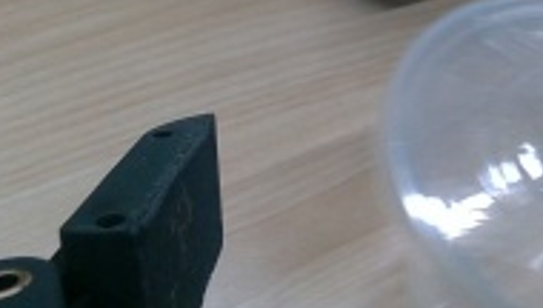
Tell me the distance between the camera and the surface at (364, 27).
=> about 25.9 centimetres
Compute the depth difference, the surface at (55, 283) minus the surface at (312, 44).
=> about -18.4 centimetres
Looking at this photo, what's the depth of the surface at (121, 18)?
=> about 25.8 centimetres
